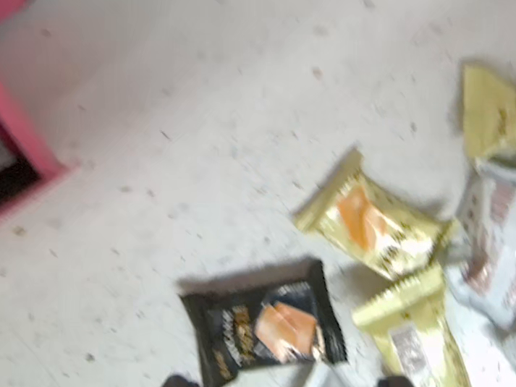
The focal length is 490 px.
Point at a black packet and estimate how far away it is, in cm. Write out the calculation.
Position in the image: (263, 318)
Edge pixels: (197, 338), (331, 307)
Apparent size = √((331 − 197)² + (338 − 307)²) = 138 px
True size ≈ 7.5 cm
Depth = focal length × true size ÷ apparent size = 490 × 7.5 ÷ 138 = 26.6 cm
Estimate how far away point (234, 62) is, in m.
0.297
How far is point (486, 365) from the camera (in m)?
0.276
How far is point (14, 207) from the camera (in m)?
0.164
